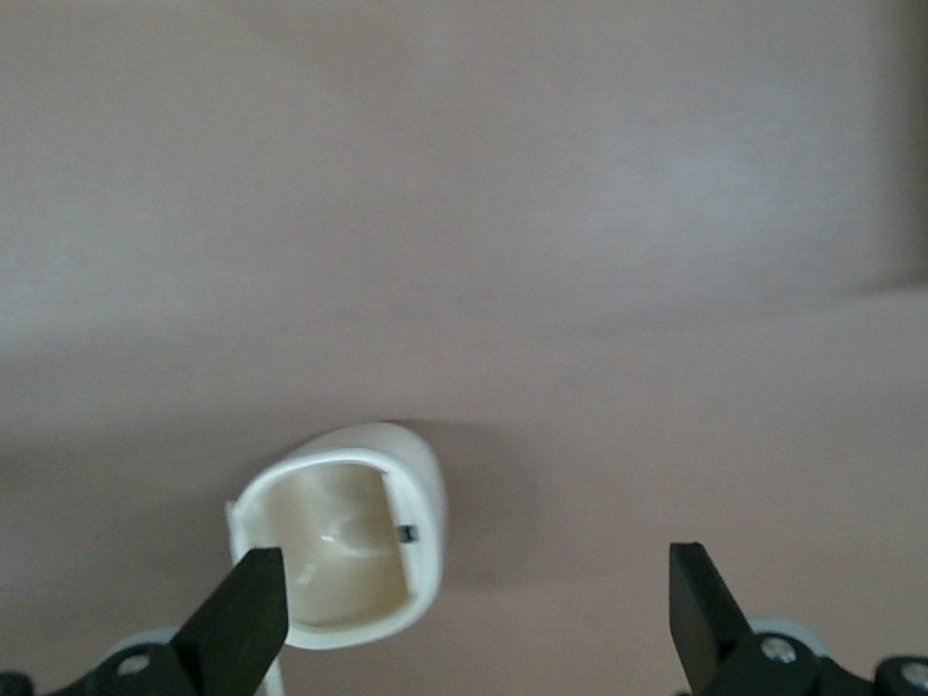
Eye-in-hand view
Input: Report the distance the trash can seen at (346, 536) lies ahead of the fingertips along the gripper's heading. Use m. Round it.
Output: approx. 0.31m
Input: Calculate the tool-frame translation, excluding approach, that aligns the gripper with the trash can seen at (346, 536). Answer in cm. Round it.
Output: left 13cm, down 15cm
